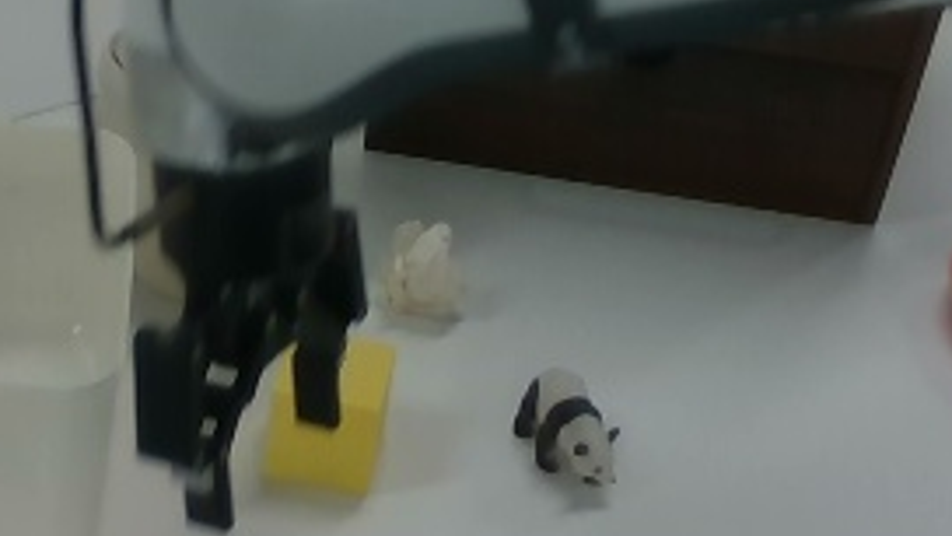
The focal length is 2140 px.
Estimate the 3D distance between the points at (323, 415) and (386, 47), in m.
0.331
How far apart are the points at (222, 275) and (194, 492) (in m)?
0.099
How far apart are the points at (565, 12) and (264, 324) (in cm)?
27.1
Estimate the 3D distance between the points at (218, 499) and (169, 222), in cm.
12.2
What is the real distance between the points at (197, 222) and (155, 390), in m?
0.070
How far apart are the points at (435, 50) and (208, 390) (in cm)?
25.8
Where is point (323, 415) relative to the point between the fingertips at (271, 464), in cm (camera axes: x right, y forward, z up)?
2.4, 3.0, 1.9
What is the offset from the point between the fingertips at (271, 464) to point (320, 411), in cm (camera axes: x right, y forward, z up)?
2.3, 3.0, 2.1
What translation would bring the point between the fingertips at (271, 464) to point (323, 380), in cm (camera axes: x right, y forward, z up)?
2.4, 2.1, 3.6
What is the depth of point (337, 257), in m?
0.956
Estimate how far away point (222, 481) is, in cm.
89.9
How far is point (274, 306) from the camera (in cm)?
88.9
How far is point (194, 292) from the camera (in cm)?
87.8
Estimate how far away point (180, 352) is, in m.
0.853
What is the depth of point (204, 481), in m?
0.895
